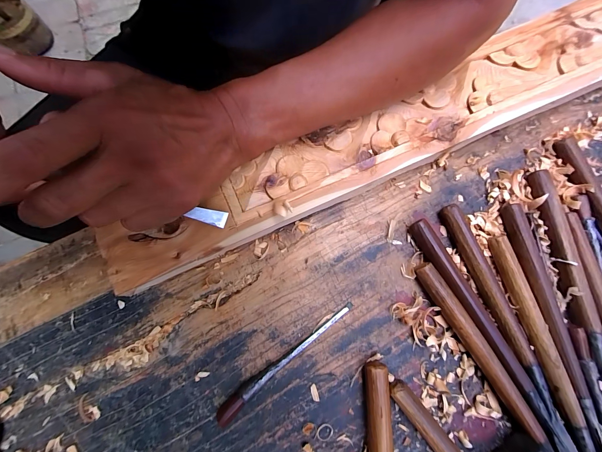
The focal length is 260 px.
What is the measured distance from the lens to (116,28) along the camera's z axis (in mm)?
931

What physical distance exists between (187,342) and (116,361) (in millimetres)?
63

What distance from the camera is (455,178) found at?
0.27 m

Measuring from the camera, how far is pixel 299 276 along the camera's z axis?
25.0 centimetres

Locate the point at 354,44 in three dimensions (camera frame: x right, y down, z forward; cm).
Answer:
(4.4, -14.7, 21.3)

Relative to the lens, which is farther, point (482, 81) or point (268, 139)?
point (482, 81)

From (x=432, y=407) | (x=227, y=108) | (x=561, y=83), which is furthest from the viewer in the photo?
(x=561, y=83)

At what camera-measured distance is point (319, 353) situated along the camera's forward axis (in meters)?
0.23

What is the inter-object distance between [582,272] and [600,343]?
2.40 inches

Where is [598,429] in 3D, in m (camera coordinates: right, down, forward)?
(0.247, 0.169, 0.217)

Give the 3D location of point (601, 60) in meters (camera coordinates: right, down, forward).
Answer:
(0.320, -0.175, 0.279)

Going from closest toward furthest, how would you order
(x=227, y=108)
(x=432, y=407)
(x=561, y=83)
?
(x=227, y=108)
(x=432, y=407)
(x=561, y=83)

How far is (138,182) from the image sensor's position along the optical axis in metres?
0.16

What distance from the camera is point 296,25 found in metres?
0.25

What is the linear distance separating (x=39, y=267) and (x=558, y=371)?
476mm

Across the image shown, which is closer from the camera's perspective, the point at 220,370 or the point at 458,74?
the point at 220,370

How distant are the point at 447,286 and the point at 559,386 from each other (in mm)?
120

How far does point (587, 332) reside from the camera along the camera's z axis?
0.23m

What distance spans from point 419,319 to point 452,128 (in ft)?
0.61

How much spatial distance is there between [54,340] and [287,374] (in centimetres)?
21.0

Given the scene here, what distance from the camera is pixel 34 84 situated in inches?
6.21

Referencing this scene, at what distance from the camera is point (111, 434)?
8.61 inches
